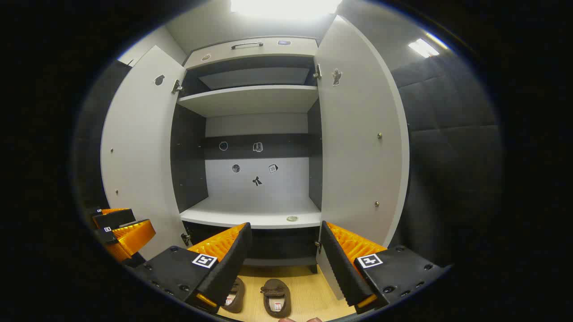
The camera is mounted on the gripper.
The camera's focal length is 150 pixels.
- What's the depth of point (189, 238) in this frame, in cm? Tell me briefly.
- 35.6cm.
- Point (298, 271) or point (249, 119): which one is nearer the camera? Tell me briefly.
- Point (298, 271).
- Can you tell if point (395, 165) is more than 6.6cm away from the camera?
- yes
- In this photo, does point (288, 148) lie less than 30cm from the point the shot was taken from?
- no
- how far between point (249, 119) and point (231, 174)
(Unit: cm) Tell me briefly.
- About 30.6cm.
